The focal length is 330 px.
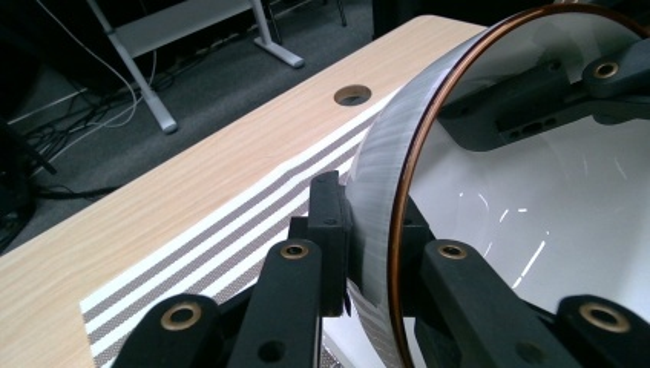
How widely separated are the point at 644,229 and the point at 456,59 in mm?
115

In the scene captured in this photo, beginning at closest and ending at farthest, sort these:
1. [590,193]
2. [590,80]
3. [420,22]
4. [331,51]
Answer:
[590,80], [590,193], [420,22], [331,51]

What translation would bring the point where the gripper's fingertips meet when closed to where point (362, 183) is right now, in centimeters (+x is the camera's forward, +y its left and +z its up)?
(-2.8, 0.0, 0.8)

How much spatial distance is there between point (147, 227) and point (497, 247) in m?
0.32

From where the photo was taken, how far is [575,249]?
0.14m

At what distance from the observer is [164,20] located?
5.394 feet

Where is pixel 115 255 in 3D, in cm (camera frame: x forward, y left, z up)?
(32.1, 20.3, -6.9)

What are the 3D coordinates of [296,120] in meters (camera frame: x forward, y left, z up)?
(0.424, 0.036, 0.081)

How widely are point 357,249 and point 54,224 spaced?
1611 mm

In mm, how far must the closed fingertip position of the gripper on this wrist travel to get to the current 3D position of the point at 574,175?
99

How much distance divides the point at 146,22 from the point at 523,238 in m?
1.91

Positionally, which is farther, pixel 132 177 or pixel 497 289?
pixel 132 177

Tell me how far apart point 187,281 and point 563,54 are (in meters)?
0.29

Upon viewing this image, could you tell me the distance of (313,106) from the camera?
439 millimetres

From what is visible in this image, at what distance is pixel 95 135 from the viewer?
5.505ft

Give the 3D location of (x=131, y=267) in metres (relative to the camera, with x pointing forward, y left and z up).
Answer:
(0.308, 0.181, -0.078)

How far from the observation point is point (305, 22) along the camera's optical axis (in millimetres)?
2268

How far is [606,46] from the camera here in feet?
0.30

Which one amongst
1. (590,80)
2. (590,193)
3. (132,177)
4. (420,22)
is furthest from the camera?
(132,177)

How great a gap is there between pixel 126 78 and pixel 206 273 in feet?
6.10

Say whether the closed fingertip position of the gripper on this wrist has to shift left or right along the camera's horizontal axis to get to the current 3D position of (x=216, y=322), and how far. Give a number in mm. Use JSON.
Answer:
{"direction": "left", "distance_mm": 28}

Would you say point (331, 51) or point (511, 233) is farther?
point (331, 51)

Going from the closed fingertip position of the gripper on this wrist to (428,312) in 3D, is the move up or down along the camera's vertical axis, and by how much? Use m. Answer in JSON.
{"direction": "down", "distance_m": 0.019}

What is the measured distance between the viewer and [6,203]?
1.23 metres

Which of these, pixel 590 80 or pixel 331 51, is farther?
pixel 331 51

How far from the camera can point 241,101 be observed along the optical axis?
66.42 inches

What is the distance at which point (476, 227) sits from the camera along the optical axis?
0.490ft
